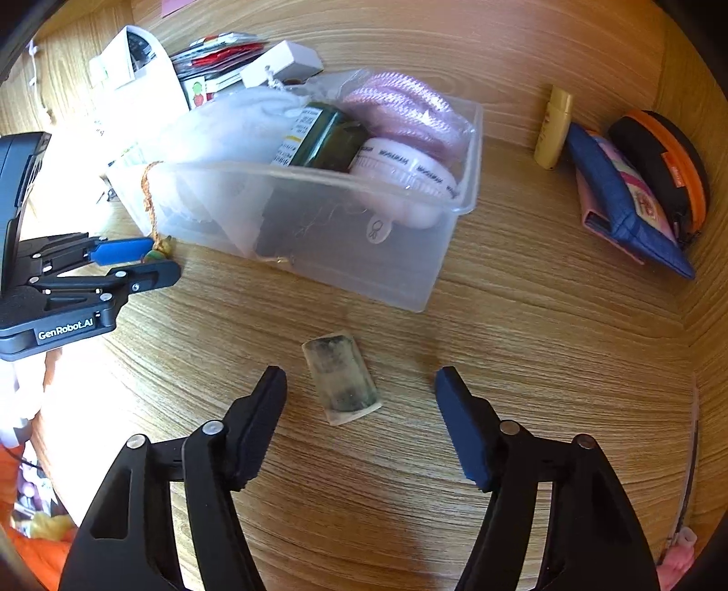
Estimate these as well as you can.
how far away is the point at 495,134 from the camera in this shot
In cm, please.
The depth is 27.6 centimeters.
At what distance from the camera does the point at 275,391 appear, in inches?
Roughly 3.9 inches.
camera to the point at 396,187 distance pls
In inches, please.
Roughly 3.5 inches.
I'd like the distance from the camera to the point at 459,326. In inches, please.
That's 5.5 inches.
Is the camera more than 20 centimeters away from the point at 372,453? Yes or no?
no
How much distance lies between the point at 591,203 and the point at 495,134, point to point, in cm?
About 16.0 centimeters, straight-line.
